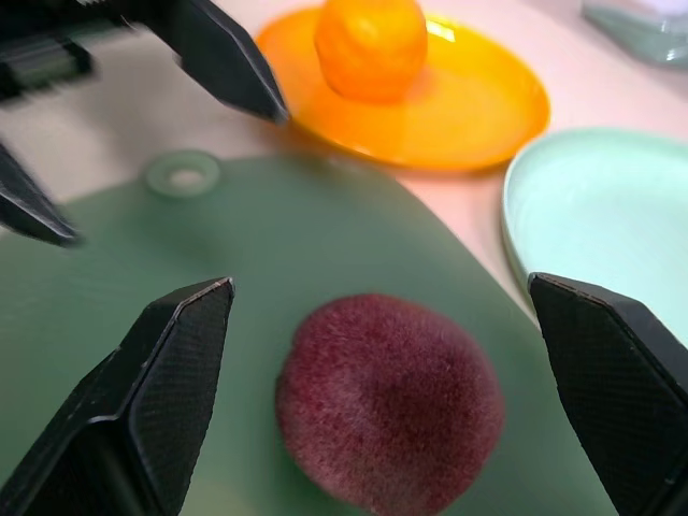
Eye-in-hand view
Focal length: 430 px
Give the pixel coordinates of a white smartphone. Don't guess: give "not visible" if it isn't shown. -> not visible
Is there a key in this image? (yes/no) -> No.
